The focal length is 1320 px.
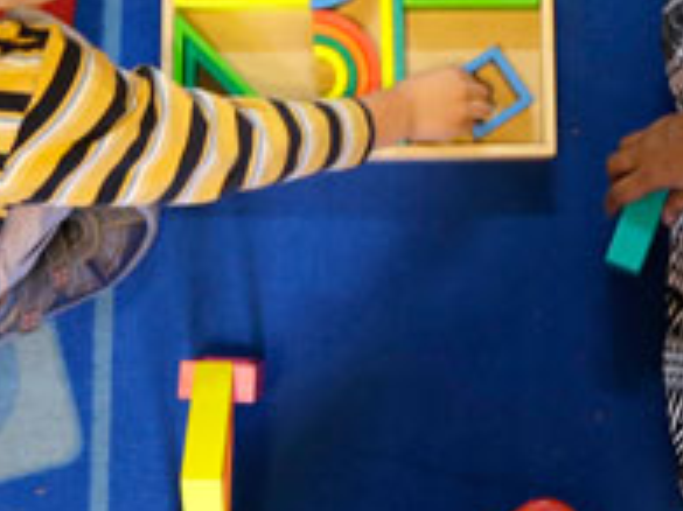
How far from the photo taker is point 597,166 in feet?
3.75

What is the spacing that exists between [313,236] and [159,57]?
0.21m

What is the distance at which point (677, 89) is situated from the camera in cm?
105

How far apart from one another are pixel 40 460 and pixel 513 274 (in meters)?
0.42

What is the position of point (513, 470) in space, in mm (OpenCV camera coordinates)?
(148, 184, 1143)

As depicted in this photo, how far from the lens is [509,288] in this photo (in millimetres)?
1152

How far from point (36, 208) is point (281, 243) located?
0.26 metres

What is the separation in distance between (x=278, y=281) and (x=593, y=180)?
29 centimetres

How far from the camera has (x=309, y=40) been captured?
3.75ft

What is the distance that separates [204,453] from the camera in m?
1.06

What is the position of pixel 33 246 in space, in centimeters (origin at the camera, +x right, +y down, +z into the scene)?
(-22, -1, 102)

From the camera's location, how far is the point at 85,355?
46.9 inches

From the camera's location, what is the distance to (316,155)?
3.07ft

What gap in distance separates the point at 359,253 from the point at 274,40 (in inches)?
7.8

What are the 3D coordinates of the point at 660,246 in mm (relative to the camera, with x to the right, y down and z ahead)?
(274, -6, 1118)

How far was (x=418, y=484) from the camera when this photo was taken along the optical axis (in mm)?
1154

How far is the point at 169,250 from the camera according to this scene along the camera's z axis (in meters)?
1.18

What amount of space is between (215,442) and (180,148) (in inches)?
11.5
